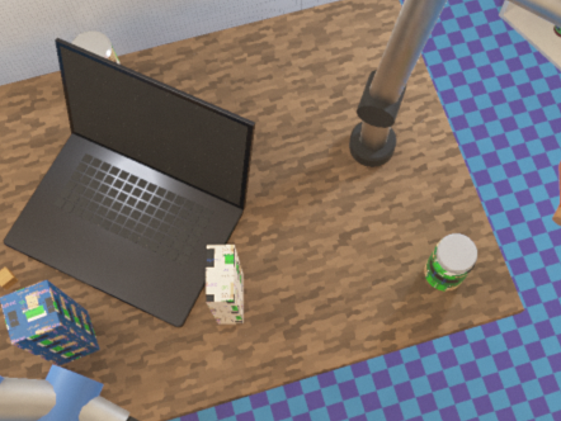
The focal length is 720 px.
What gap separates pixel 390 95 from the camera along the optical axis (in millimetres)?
1108

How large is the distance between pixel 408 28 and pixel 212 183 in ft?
1.56

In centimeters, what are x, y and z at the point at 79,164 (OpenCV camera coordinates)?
(-36.4, -8.3, 133.1)

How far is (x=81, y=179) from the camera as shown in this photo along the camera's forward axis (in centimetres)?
132.0

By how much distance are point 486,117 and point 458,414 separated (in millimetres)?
921

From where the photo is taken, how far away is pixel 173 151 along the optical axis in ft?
4.12

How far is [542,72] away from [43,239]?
1.70m

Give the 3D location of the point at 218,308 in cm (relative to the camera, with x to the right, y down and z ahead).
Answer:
(-9.5, 15.2, 112.2)

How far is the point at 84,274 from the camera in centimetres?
125.9

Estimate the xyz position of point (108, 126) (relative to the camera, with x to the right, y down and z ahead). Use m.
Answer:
(-0.301, -0.147, 1.287)

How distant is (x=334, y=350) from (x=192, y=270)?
28.0cm

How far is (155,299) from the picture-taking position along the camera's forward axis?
1.24 meters

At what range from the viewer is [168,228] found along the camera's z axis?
4.208 ft

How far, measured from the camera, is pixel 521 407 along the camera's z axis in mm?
1953

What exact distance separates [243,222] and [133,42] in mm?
483

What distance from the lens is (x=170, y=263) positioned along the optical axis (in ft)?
4.14

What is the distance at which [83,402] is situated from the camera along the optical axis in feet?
2.72
